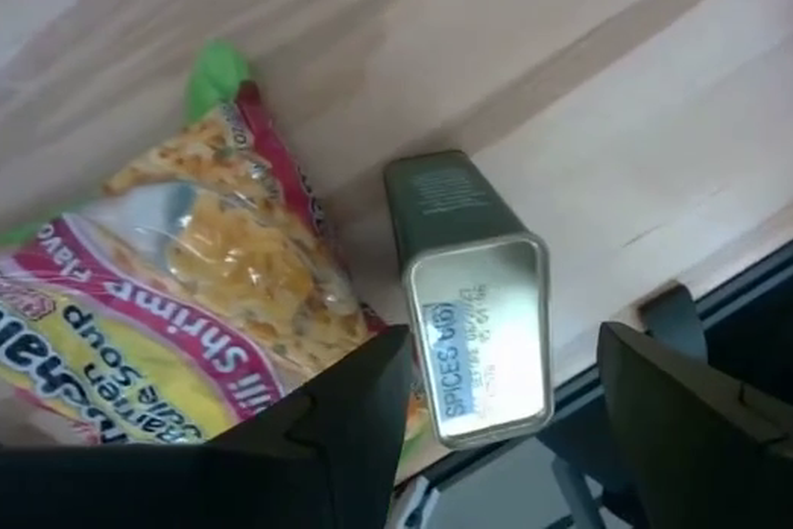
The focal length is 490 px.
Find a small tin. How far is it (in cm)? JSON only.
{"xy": [473, 257], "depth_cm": 11.1}
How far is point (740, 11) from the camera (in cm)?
18.4
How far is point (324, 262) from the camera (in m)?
0.146
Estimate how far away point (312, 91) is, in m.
0.158
